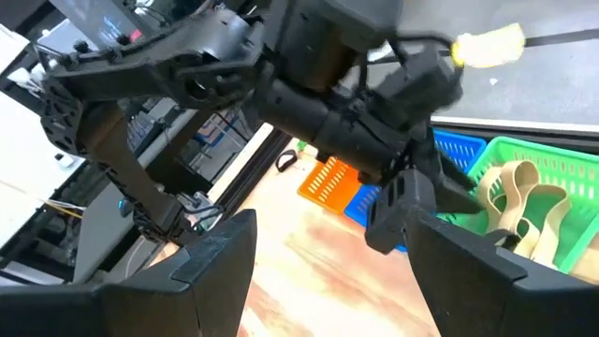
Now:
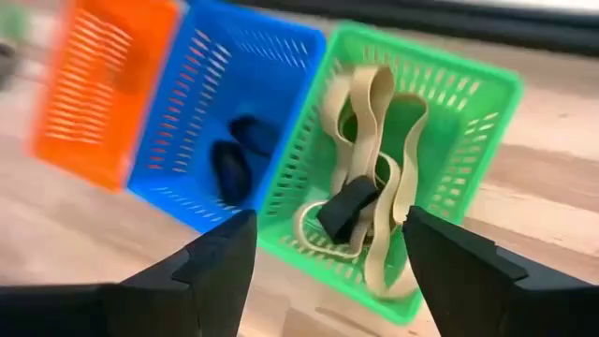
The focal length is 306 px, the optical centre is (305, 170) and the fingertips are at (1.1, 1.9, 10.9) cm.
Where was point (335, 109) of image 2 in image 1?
[488, 184]
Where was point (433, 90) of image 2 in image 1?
[573, 183]
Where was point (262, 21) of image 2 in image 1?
[442, 134]
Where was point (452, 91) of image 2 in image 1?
[589, 183]
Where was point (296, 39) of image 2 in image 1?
[465, 146]
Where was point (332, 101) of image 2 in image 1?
[487, 179]
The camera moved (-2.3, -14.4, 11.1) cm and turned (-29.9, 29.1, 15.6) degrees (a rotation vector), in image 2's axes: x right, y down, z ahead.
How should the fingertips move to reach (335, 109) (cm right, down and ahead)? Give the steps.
Same point in image 1: (488, 184)
Lens distortion: small
Without the rotation = (488, 184) rotated by (29.9, -29.1, -15.6) degrees = (300, -9)
Shift in y = -9 - 109 = -118 px
Pixels from centre = -9 - 170 = -179 px
Depth = (focal length · move down - pixels from centre · move ahead) / shift = (306 · (-14.4) - (-179) · 11.1) / (-118) = (-4406.4 - (-1986.9)) / (-118) = -2419.5 / (-118) = 20.5 cm
Right of the camera = (x - centre x) · depth / focal length = (335 - 305) · 20.5 / 306 = 2.0 cm
Down from the camera = (y - centre y) · depth / focal length = (109 - 170) · 20.5 / 306 = -4.1 cm
Offset = (right, down, depth) - fingertips = (2.0, -4.1, 20.5) - (1.1, 1.9, 10.9) = (0.9, -6.0, 9.6) cm
Between the fingers? no
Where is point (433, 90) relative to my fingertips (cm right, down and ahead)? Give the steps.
Same point in image 1: (573, 183)
Lens distortion: small
Without the rotation = (573, 183) rotated by (29.9, -29.1, -15.6) degrees = (365, -21)
Shift in y = -21 - 90 = -111 px
Pixels from centre = -21 - 170 = -191 px
Depth = (focal length · move down - pixels from centre · move ahead) / shift = (306 · (-14.4) - (-191) · 11.1) / (-111) = (-4406.4 - (-2120.1)) / (-111) = -2286.3 / (-111) = 20.6 cm
Right of the camera = (x - centre x) · depth / focal length = (433 - 305) · 20.6 / 306 = 8.6 cm
Down from the camera = (y - centre y) · depth / focal length = (90 - 170) · 20.6 / 306 = -5.4 cm
Offset = (right, down, depth) - fingertips = (8.6, -5.4, 20.6) - (1.1, 1.9, 10.9) = (7.5, -7.3, 9.7) cm
Between the fingers? no
